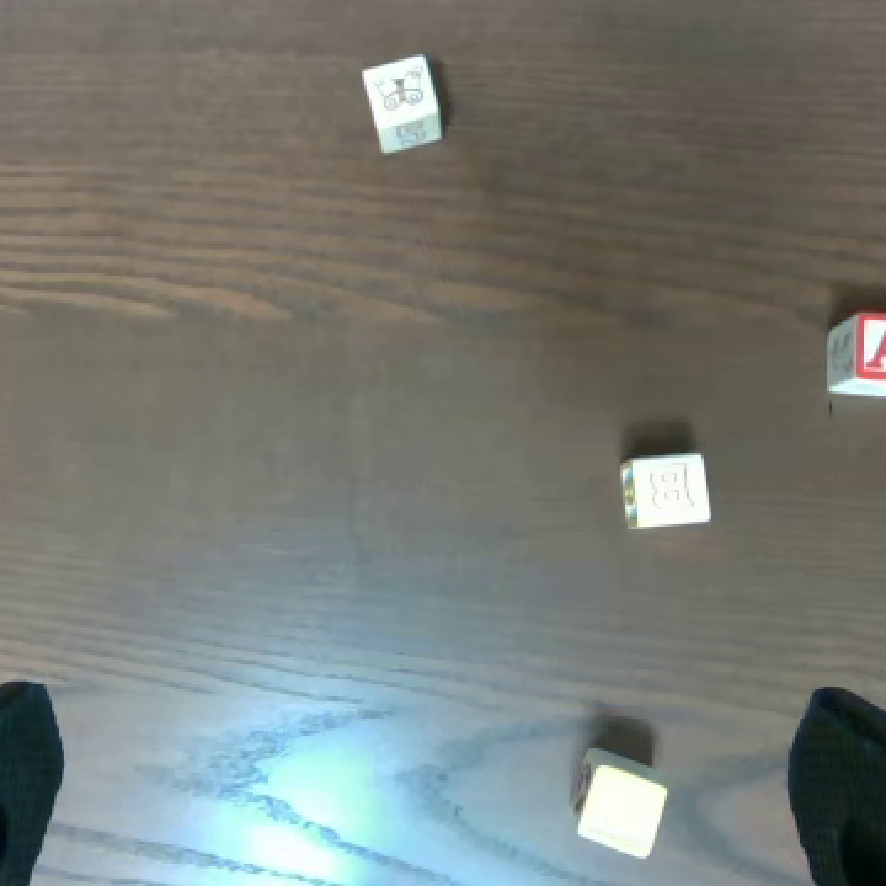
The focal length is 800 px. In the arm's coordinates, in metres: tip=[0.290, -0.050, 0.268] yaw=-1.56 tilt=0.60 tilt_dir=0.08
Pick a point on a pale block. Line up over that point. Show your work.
Pale block: pixel (621, 796)
Where the gripper would land: (444, 605)
Offset right in the image ≈ 0.074 m
Offset up in the image ≈ -0.076 m
Image right, in the arm's axes = (cos(yaw), sin(yaw)) = (cos(-1.56), sin(-1.56)) = (0.011, -1.000)
Image up, in the arm's axes = (-sin(yaw), cos(yaw)) = (1.000, 0.011)
Move = offset right × image right + offset up × image up = 0.074 × (0.011, -1.000) + (-0.076) × (1.000, 0.011) = (-0.075, -0.075) m
Target = tip + move = (0.290, -0.050) + (-0.075, -0.075) = (0.215, -0.125) m
Distance to move = √((-0.075)² + (-0.075)²) = 0.106 m
Lined up to begin with (within 0.02 m)? 0.106 ≥ 0.02, so no
